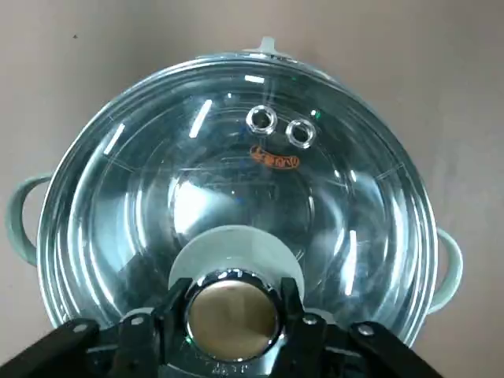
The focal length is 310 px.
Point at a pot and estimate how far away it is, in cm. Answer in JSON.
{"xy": [247, 138], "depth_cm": 24.2}
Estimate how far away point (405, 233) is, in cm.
19.7
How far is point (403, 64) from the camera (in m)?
0.30
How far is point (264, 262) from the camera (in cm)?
14.9
